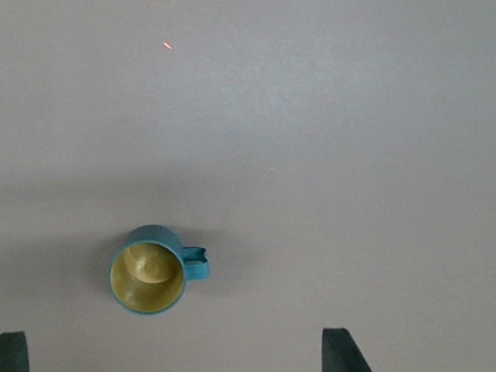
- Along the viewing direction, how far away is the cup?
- 59.3 cm.
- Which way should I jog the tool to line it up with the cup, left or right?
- Should be left.
